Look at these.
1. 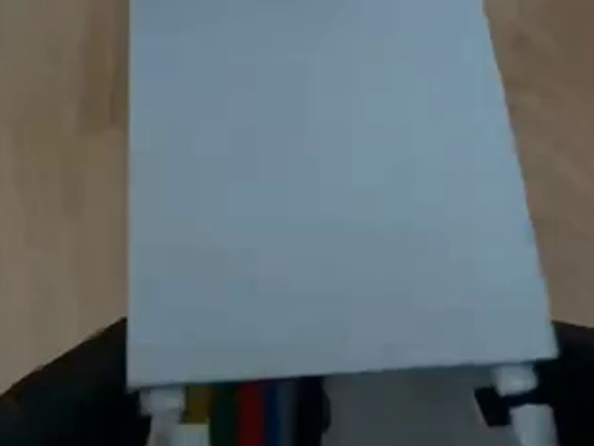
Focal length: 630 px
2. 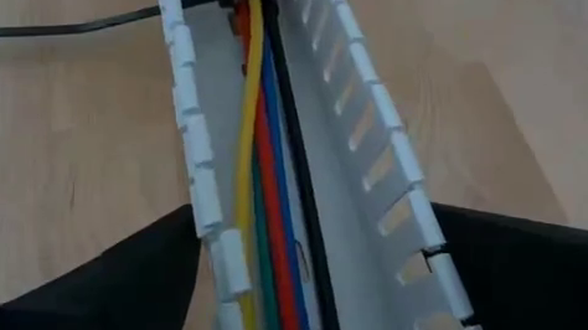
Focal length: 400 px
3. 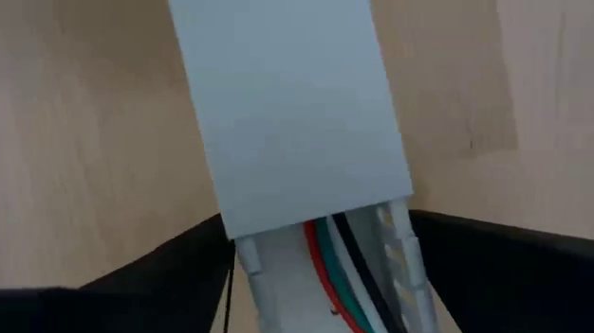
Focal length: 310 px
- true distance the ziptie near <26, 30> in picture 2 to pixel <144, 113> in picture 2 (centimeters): 6.0
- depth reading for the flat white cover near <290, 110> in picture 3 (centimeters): 6.9
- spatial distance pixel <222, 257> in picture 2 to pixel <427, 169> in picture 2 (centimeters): 8.6
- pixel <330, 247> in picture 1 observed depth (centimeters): 8.5
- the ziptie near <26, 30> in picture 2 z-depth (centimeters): 14.7
